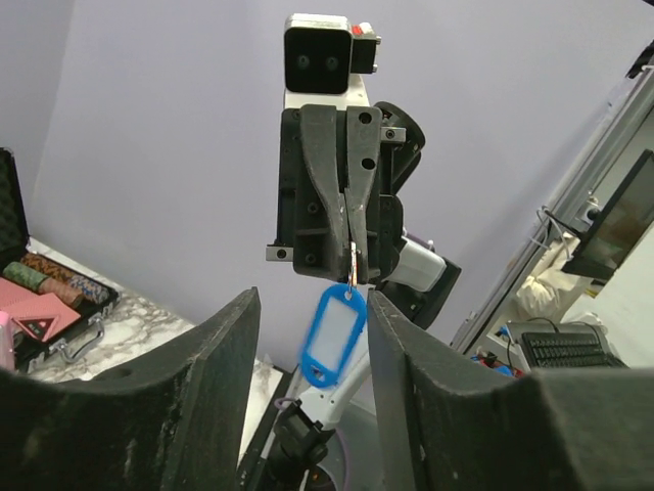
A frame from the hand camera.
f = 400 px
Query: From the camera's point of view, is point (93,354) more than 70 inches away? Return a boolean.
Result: False
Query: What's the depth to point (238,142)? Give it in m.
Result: Approx. 0.831 meters.
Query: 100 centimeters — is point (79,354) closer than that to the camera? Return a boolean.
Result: True
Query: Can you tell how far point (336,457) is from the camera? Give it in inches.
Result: Approx. 30.0 inches.
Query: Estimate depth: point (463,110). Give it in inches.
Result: Approx. 29.3 inches.
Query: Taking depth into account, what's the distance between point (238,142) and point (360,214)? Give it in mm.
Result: Approx. 704 millimeters.
